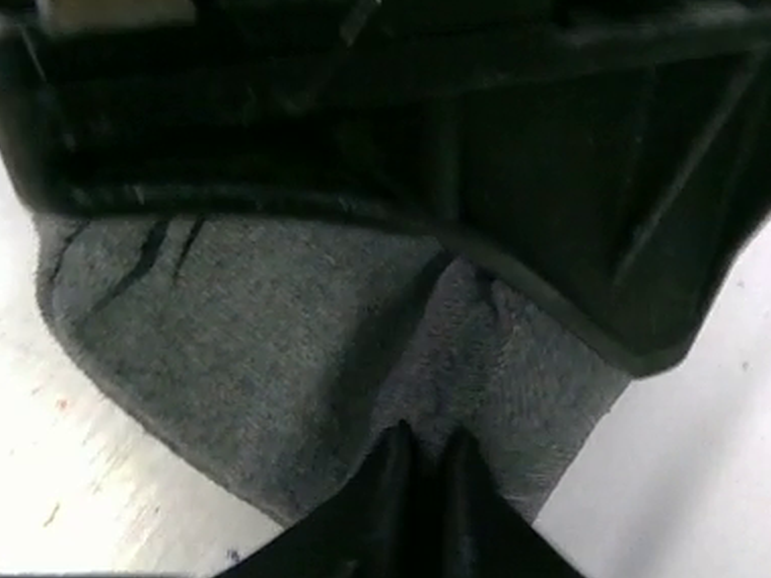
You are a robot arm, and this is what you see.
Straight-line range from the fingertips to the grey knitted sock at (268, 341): 4 cm.
